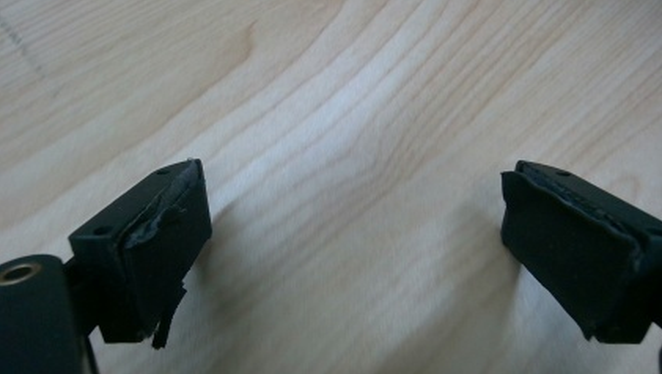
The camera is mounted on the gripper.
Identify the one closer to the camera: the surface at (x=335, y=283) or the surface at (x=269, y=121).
The surface at (x=335, y=283) sits closer.
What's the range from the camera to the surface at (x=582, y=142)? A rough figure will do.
111 mm.
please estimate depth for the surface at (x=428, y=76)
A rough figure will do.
122 mm or so.
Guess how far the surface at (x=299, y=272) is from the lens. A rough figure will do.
The camera is 93 mm from the surface at (x=299, y=272).
